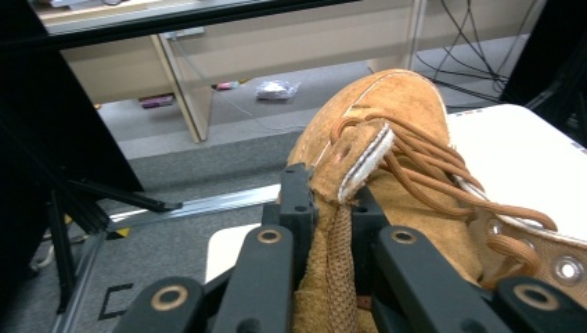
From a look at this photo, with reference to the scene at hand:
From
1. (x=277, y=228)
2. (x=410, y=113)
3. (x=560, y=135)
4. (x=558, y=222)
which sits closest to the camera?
(x=277, y=228)

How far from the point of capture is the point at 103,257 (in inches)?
49.33

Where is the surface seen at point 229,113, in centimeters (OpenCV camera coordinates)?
(-42.2, -35.7, 199.0)

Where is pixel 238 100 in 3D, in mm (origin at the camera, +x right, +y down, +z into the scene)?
(-377, -463, 2096)

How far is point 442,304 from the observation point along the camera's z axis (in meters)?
0.051

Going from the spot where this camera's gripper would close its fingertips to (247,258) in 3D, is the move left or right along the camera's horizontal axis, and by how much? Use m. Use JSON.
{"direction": "left", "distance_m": 0.019}

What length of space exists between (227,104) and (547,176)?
6.430 ft

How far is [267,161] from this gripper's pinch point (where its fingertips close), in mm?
1486

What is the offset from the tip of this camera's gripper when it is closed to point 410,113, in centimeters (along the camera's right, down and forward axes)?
(5.7, -3.8, 5.6)

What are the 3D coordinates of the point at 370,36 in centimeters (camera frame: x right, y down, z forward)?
(39.1, -65.6, 150.9)

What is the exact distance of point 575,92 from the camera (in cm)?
122.6

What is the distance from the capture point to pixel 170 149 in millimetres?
1769

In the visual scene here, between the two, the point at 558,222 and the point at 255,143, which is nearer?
the point at 558,222

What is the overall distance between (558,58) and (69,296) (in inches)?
85.10

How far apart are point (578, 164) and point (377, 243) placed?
347 mm

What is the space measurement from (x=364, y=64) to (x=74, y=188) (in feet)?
6.570

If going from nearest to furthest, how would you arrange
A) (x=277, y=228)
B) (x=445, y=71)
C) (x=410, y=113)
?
(x=277, y=228), (x=410, y=113), (x=445, y=71)

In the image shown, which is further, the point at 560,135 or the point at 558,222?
the point at 560,135

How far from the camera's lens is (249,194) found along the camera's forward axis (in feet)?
4.654

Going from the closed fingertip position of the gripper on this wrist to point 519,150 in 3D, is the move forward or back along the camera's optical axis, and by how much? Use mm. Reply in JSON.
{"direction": "forward", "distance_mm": 209}

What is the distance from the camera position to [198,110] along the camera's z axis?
176.1 cm

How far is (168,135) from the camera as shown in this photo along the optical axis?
1876mm

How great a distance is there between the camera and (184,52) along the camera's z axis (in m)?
1.430

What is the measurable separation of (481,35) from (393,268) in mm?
1960

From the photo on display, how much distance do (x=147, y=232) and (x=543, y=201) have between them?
139.1 cm

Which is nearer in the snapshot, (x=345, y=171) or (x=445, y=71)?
(x=345, y=171)

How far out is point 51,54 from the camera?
0.899 metres
